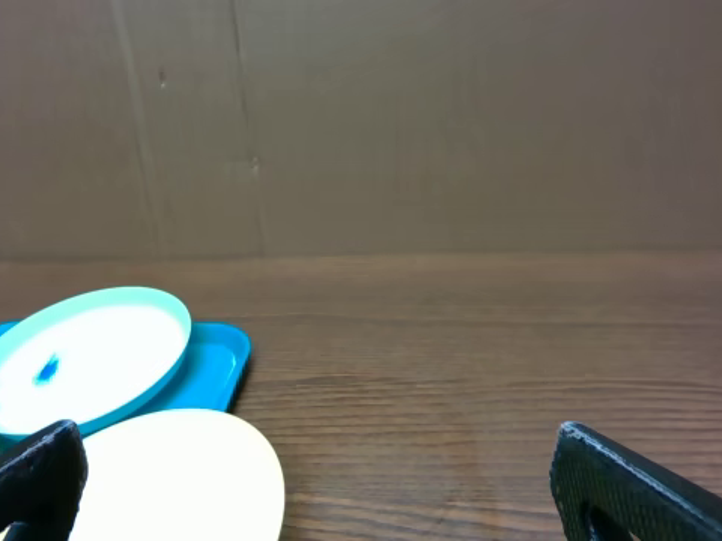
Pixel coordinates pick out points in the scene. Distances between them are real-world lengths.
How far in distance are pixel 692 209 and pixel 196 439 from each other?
58.7 centimetres

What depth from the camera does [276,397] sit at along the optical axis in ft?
1.276

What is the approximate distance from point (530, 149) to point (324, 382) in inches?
14.22

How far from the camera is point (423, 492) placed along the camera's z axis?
30.5 cm

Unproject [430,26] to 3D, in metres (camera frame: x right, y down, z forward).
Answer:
(0.073, -0.260, 0.524)

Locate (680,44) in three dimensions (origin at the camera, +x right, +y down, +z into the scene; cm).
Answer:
(32.2, -22.9, 52.1)

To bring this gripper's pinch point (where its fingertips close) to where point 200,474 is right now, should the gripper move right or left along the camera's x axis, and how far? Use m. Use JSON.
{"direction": "left", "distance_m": 0.093}

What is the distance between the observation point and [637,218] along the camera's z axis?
0.598 meters

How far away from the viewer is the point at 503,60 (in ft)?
1.756

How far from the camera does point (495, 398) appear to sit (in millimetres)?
380

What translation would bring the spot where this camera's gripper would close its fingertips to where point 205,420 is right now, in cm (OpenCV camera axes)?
(-9.4, 6.4, 22.0)

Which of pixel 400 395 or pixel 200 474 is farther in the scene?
pixel 400 395

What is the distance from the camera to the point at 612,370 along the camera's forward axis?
409mm

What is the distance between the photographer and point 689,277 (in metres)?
0.547

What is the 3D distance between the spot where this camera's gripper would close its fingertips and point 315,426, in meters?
0.276

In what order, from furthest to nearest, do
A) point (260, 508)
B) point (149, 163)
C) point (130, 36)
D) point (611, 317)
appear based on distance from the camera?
point (149, 163)
point (130, 36)
point (611, 317)
point (260, 508)

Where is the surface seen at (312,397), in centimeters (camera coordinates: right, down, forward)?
(-4.0, 10.1, 38.8)

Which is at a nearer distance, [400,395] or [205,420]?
[205,420]

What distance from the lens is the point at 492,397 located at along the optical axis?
1.253ft

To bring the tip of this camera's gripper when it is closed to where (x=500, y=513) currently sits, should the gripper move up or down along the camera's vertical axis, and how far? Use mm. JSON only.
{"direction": "down", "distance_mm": 107}

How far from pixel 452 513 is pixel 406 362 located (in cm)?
14.9

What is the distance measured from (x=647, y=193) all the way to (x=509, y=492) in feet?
1.410

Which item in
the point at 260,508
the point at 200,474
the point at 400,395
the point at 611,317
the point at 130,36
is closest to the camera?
the point at 260,508

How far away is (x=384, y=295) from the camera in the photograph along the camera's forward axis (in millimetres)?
538

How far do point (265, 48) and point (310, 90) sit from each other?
68mm

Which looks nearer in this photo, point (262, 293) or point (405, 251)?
point (262, 293)

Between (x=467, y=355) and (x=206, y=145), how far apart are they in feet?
1.303
